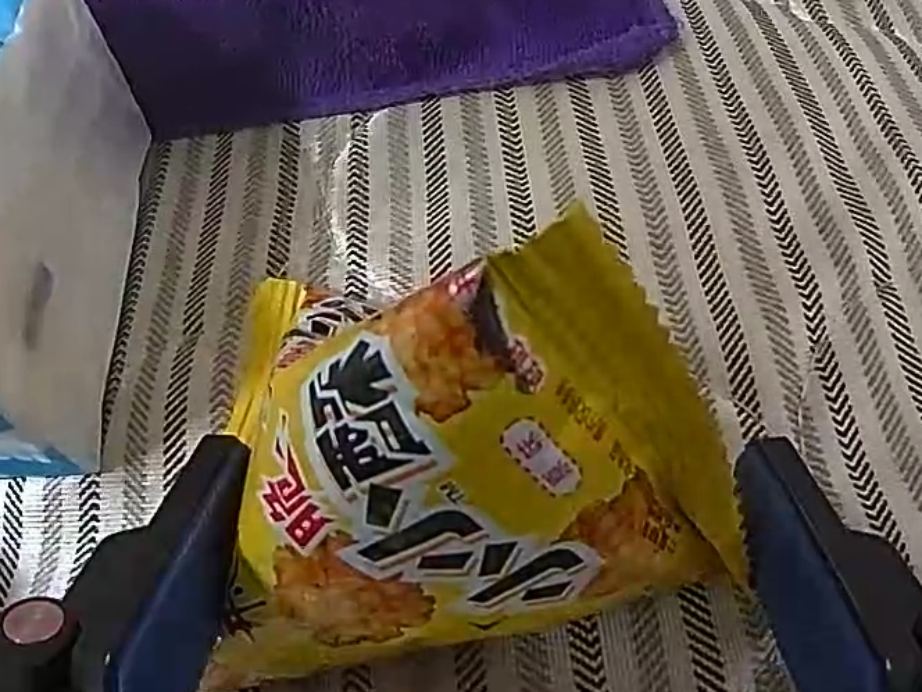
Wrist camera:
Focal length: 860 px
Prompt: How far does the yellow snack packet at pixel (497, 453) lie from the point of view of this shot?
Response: 8.8 cm

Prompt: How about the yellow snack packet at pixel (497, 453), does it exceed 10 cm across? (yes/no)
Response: No

